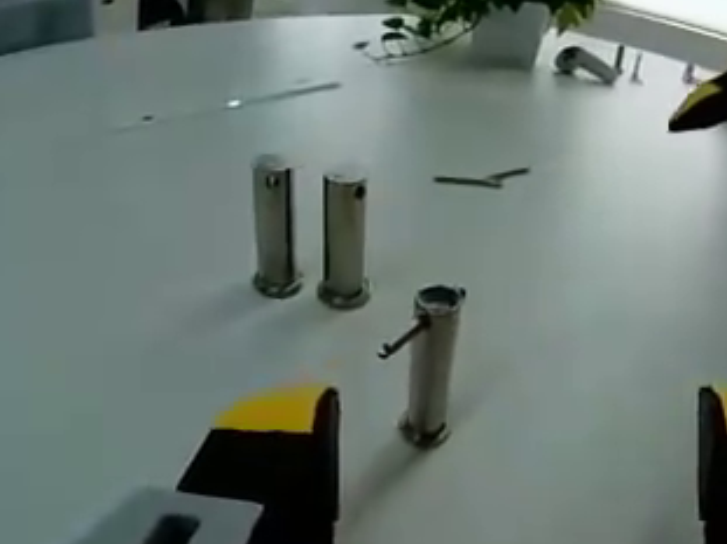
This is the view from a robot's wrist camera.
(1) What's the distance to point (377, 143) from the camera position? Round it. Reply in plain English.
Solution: The z-distance from the camera to point (377, 143) is 42cm.
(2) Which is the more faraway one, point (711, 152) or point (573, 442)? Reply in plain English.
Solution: Of point (711, 152) and point (573, 442), the one farther from the camera is point (711, 152).
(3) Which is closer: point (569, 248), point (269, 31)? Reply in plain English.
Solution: Comparing point (569, 248) and point (269, 31), the smaller distance from the camera belongs to point (569, 248).
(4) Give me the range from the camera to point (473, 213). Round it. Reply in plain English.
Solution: Seen from the camera, point (473, 213) lies at a depth of 32cm.
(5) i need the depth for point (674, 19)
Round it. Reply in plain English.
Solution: The camera is separated from point (674, 19) by 179cm.
